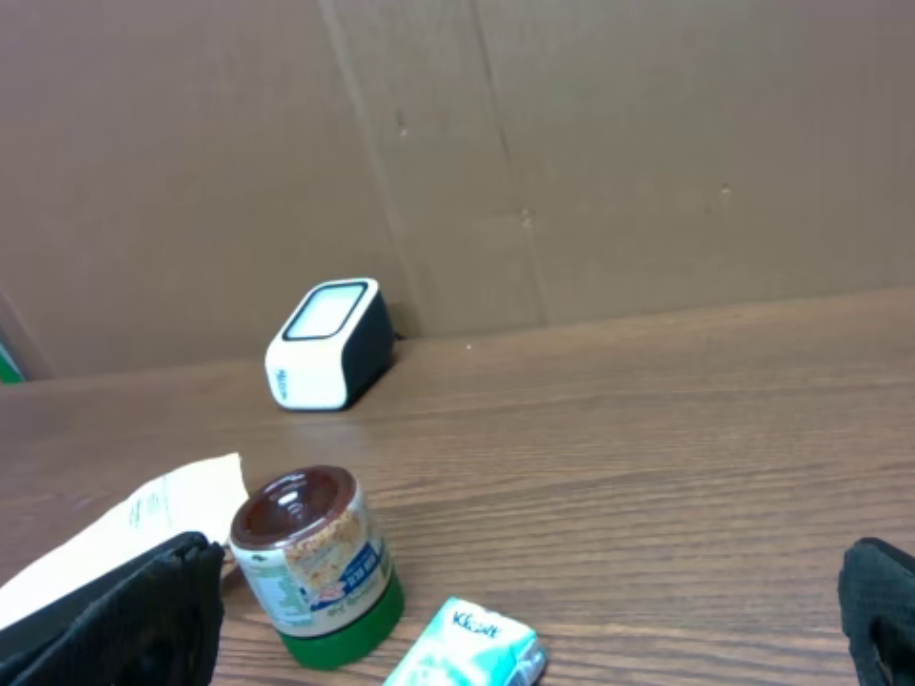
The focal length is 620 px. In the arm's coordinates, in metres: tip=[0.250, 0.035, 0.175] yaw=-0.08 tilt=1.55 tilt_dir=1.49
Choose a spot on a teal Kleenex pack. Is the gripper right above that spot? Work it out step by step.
Teal Kleenex pack: pixel (477, 648)
Where the gripper would land: below the image
Error right in the image: about -0.066 m
Error up in the image: about 0.120 m
Image right, in the arm's axes = (cos(yaw), sin(yaw)) = (cos(-0.08), sin(-0.08)) = (0.997, -0.080)
Image up, in the arm's axes = (-sin(yaw), cos(yaw)) = (0.080, 0.997)
Move = error right * image right + error up * image up = -0.066 * (0.997, -0.080) + 0.120 * (0.080, 0.997) = (-0.056, 0.125) m
Goal = tip + move = (0.250, 0.035) + (-0.056, 0.125) = (0.194, 0.160) m
Length of the move = sqrt((-0.056)^2 + 0.125^2) = 0.137 m
Lined up (within 0.02 m)? 0.137 >= 0.02, so no
